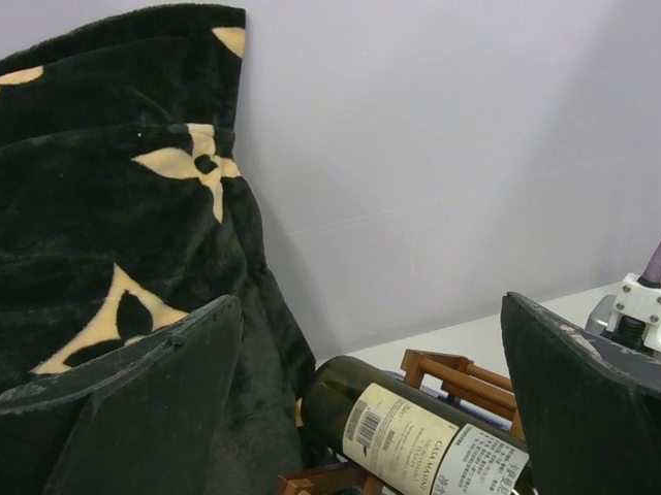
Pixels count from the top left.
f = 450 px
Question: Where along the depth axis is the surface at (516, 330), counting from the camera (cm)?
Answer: 12.6 centimeters

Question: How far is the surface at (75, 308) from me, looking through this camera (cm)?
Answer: 40.5 centimeters

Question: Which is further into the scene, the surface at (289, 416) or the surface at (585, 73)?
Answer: the surface at (585, 73)

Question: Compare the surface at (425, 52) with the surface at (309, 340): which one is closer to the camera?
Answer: the surface at (425, 52)

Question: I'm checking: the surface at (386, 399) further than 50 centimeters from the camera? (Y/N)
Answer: N

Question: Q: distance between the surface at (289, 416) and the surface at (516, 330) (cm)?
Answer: 39.4 centimeters

